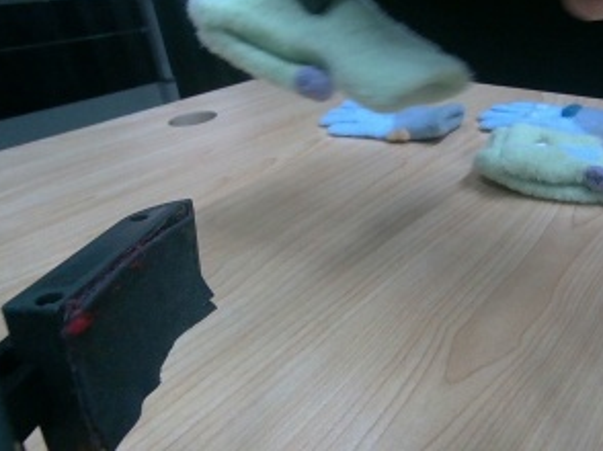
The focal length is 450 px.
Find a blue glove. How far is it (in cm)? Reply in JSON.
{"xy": [421, 121], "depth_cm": 36.3}
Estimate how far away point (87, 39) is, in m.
1.594
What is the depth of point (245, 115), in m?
0.464
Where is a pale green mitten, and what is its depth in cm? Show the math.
Pixel: (345, 50)
Endpoints: (310, 97), (341, 1)
Span in the image = sqrt((341 - 310)**2 + (97 - 1)**2) = 101 px
True span ~ 4.4 cm
Distance from the camera = focal length * true span / span in the image = 450 * 4.4 / 101 = 19.6 cm
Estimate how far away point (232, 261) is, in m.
0.235
